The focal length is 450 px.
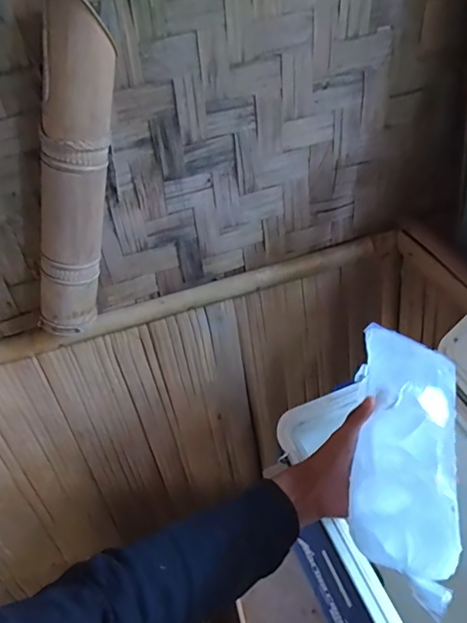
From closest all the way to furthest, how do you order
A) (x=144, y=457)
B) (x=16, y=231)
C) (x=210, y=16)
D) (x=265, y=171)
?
(x=210, y=16)
(x=16, y=231)
(x=265, y=171)
(x=144, y=457)

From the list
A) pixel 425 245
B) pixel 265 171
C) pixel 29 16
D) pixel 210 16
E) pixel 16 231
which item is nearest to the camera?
pixel 29 16

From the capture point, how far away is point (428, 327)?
804mm

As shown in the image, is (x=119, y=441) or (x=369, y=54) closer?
(x=369, y=54)

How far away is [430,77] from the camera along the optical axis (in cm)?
67.6

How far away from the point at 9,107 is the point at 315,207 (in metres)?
0.463

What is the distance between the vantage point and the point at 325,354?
2.960ft

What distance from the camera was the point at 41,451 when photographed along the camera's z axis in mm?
817

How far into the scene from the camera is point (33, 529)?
88.6 centimetres

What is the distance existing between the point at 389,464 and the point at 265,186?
0.438 metres

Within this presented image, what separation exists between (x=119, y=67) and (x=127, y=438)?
2.080ft

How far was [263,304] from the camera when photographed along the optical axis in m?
0.798

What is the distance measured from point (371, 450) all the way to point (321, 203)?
0.428 meters

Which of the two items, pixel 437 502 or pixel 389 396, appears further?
pixel 389 396

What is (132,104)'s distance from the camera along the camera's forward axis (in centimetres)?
56.7

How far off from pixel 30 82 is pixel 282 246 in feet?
1.432

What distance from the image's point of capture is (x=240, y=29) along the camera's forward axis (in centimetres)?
55.6

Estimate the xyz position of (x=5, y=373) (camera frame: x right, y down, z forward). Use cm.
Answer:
(-37.2, 10.1, 71.2)

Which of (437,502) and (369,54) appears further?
(369,54)

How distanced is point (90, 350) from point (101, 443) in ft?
0.714

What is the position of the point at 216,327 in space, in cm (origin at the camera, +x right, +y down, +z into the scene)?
(-3.2, 2.7, 78.9)

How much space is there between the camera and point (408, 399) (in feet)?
1.520

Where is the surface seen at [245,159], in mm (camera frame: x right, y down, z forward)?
(16, -220, 653)
